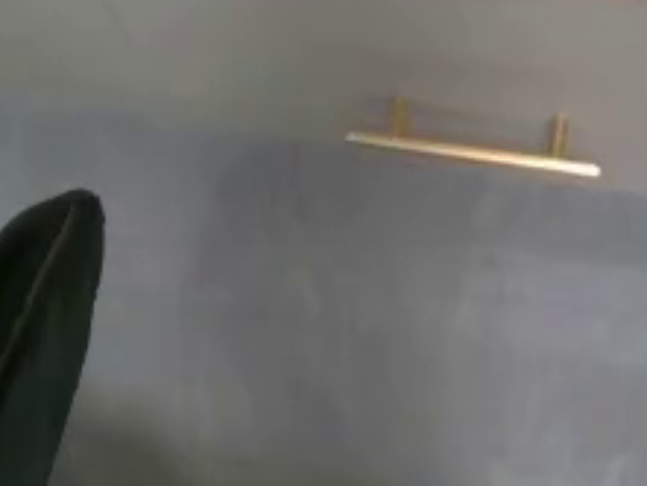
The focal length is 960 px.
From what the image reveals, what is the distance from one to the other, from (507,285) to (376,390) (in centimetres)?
12.2

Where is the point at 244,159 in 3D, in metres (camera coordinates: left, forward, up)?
(0.058, 0.735, 0.063)

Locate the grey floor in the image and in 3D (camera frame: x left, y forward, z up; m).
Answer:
[434, 452], at (-0.081, 0.684, -0.151)

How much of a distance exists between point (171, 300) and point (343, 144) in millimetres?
173

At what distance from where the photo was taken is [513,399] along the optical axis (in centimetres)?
67.5

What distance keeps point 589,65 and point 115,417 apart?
16.79 inches

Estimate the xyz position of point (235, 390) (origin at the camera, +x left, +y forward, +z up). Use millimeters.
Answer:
(63, 708, -108)

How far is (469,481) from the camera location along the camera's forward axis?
26.71 inches

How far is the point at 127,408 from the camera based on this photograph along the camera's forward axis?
2.356 feet

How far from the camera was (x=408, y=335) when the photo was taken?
695mm

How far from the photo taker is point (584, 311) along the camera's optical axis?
2.218 feet

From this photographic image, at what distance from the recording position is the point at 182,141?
29.36 inches

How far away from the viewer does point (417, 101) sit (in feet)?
1.960

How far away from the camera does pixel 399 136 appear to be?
645 mm

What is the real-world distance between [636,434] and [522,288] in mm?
131
